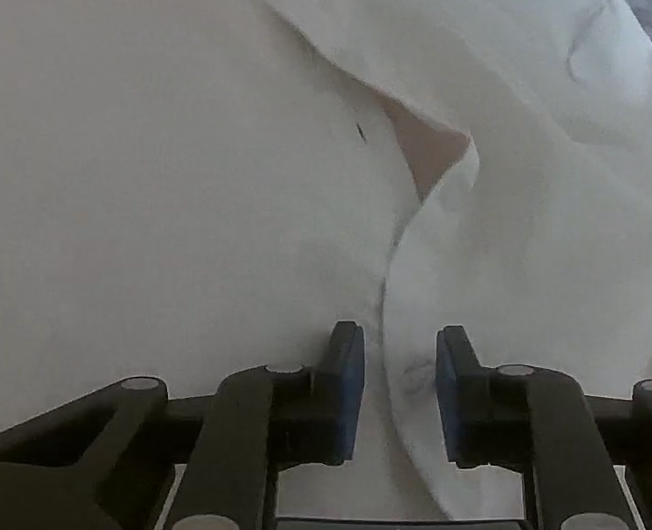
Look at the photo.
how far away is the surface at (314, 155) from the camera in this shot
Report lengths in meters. Roughly 0.192 meters.
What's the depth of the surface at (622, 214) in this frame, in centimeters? It's about 21.9 centimeters away.
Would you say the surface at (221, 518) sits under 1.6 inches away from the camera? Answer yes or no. no
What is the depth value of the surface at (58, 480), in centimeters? Around 7.2 centimeters.
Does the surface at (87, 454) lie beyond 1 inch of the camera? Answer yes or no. yes
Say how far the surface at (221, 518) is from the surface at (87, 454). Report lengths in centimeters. Looks like 2.1 centimeters.
